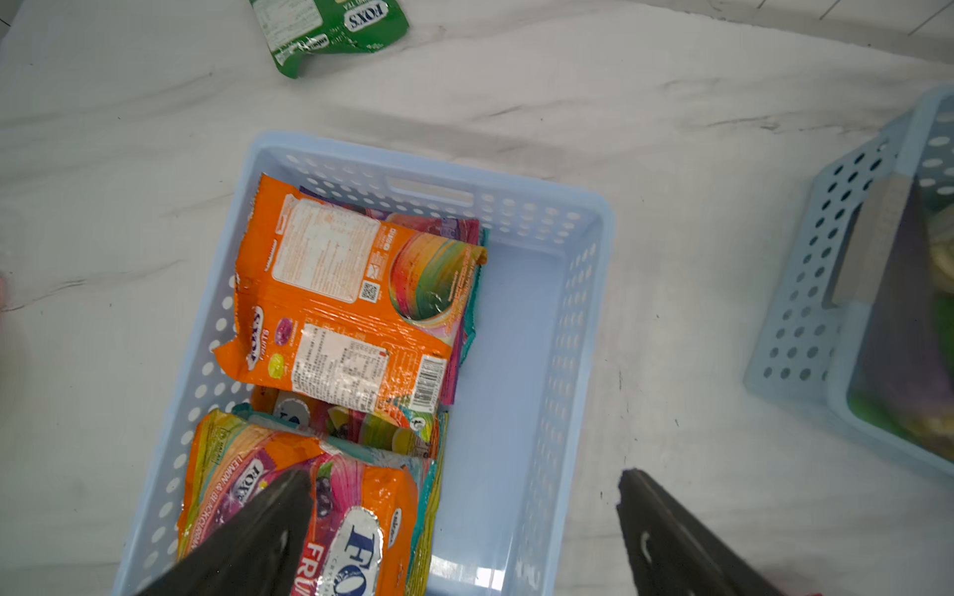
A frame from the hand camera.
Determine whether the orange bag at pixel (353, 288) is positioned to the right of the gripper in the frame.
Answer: no
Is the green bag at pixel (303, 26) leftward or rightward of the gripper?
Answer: left
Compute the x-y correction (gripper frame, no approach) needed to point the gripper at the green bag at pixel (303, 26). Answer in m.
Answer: 0.16 m to the left, 0.16 m up
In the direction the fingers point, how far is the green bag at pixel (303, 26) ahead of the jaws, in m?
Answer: 0.33 m
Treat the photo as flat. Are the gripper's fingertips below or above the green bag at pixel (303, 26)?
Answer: below
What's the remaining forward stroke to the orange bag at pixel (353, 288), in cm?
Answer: 15 cm
